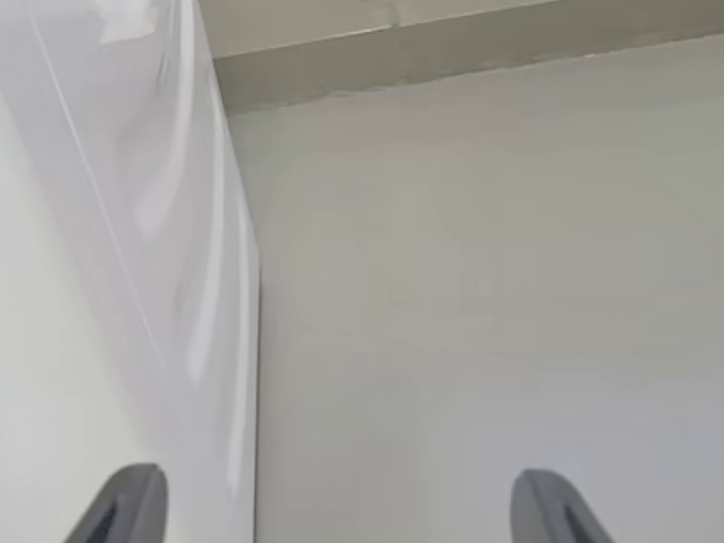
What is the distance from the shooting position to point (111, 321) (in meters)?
0.320

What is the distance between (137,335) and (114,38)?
132 millimetres

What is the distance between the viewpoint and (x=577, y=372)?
64.8cm

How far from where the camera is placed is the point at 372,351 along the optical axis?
27.31 inches

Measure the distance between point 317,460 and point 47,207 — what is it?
0.368 m

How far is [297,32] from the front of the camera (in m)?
1.031

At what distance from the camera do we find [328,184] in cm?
90.2

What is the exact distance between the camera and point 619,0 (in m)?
1.034

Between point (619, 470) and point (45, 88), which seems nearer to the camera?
point (45, 88)

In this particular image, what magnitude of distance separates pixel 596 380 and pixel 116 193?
407 mm

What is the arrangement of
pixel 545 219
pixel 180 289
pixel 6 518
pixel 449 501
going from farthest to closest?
pixel 545 219 → pixel 449 501 → pixel 180 289 → pixel 6 518

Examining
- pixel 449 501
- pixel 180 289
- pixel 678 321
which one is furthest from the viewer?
pixel 678 321

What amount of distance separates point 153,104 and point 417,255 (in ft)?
1.246

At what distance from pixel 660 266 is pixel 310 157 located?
388 millimetres

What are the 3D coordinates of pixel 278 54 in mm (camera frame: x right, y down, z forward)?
(-98, -245, 1023)

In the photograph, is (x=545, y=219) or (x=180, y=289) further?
(x=545, y=219)

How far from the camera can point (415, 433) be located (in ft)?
2.031

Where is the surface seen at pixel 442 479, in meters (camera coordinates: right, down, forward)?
(0.052, 0.139, 0.583)

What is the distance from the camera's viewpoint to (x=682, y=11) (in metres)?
1.042

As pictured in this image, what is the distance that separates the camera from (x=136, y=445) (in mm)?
346

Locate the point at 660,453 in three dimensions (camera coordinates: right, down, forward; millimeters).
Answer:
(192, 118, 577)

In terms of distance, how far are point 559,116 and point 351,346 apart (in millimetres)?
398

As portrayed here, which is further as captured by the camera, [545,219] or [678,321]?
[545,219]
